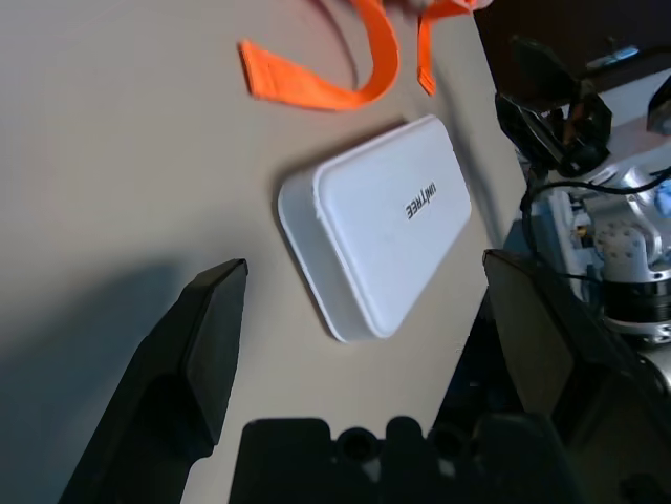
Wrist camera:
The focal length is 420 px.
farther from viewpoint the point at <133, 448> vs the point at <510, 336> ... point at <510, 336>
farther from camera (the point at <604, 460> vs the point at <388, 326>) ... point at <388, 326>
closer to viewer the point at <621, 56> vs the point at <172, 431> ... point at <172, 431>
